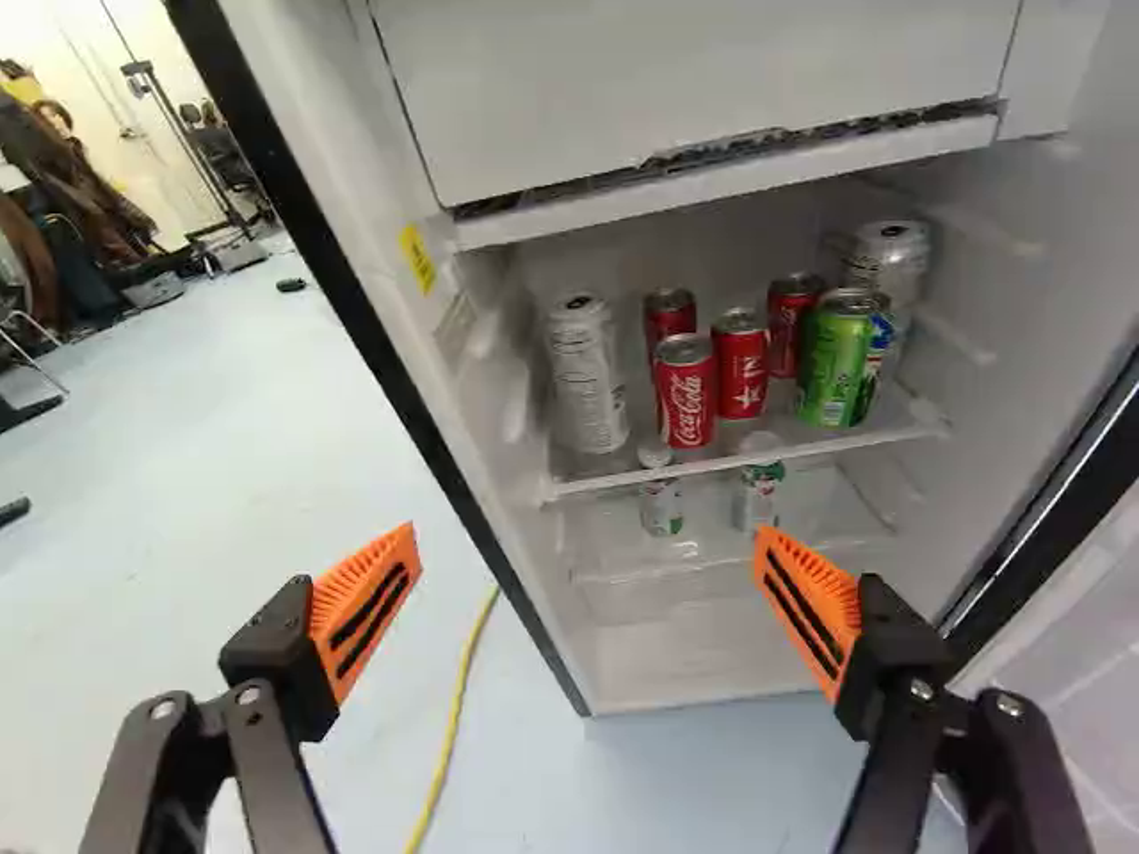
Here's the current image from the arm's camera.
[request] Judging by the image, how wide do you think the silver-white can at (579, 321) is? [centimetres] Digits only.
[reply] 5.7
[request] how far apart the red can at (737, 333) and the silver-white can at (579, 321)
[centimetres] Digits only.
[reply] 14.9
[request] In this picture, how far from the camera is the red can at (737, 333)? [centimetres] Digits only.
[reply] 39.0
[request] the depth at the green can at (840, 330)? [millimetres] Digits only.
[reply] 348
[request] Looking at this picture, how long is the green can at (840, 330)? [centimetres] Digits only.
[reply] 11.6
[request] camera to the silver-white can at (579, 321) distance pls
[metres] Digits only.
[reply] 0.355
